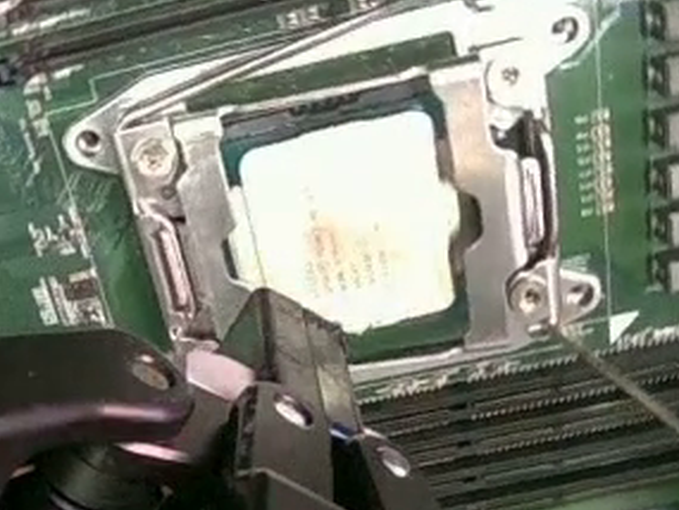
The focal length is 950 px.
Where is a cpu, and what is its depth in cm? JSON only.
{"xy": [344, 225], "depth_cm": 19.1}
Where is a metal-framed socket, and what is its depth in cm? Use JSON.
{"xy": [175, 260], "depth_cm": 19.9}
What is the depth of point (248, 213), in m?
0.191
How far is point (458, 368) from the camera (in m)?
0.217
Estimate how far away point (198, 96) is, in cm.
18.5
